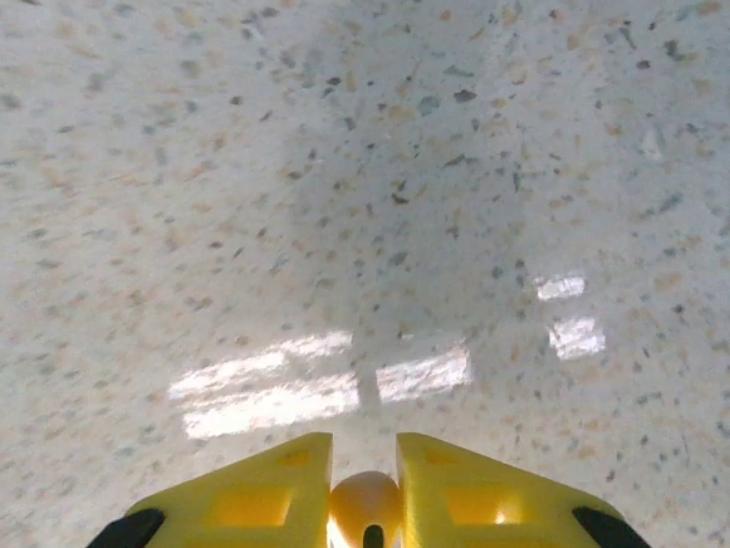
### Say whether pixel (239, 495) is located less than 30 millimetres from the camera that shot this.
No.

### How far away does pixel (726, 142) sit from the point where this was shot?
Roughly 89 millimetres.

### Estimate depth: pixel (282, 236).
Roughly 103 millimetres.

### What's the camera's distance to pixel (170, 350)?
Roughly 117 millimetres.

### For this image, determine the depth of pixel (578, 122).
Roughly 90 millimetres.

